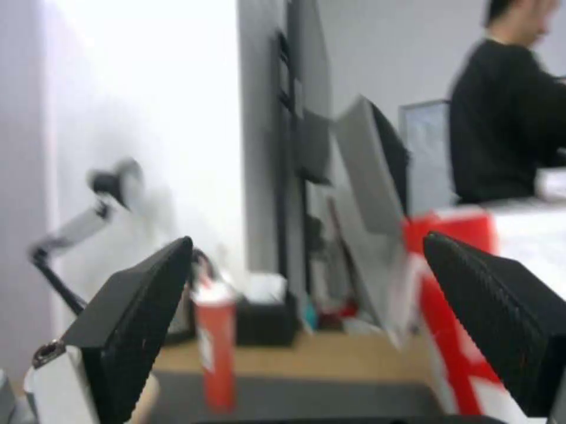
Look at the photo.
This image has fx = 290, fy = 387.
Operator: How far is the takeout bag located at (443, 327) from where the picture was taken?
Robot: 410 mm
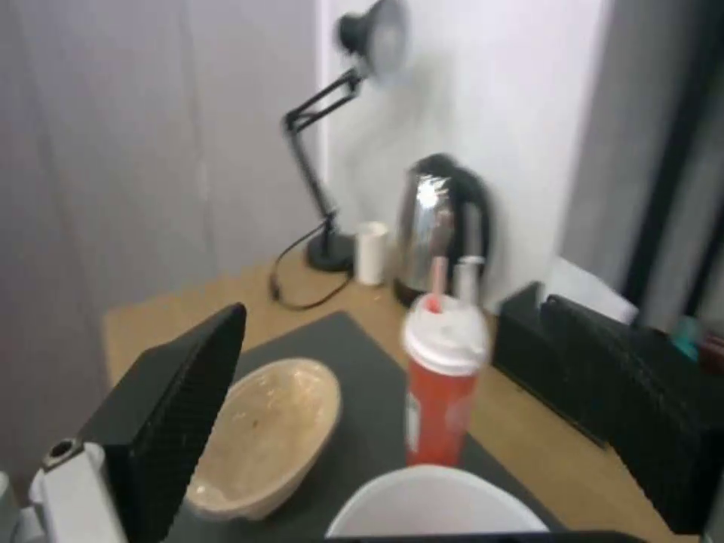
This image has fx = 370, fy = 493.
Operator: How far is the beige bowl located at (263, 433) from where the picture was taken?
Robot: 495 mm
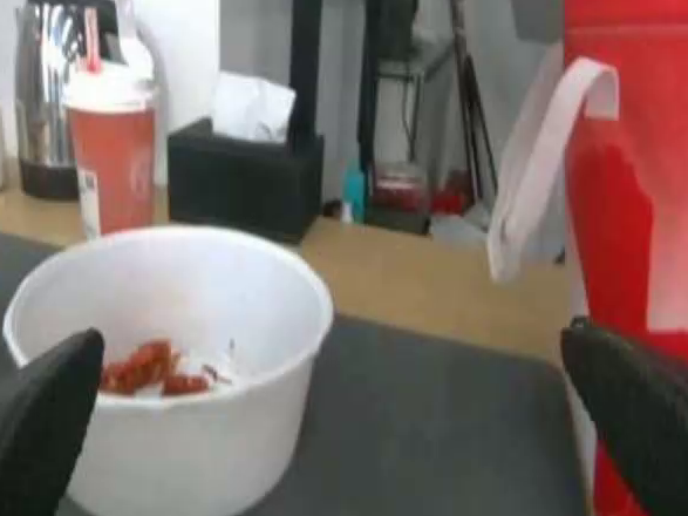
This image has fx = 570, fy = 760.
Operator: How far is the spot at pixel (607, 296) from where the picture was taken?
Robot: 352 mm
